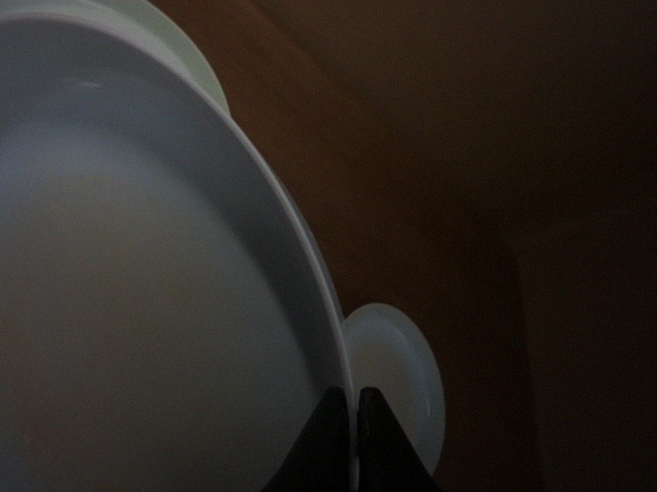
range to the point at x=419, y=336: 50.1 cm.
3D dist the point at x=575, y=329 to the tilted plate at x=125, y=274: 72.6 cm.
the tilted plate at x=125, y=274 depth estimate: 13.2 cm.
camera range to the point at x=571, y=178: 66.5 cm.
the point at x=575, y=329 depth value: 68.5 cm.
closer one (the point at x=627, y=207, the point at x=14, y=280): The point at x=14, y=280.
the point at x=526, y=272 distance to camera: 77.9 cm.
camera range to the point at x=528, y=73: 52.2 cm.
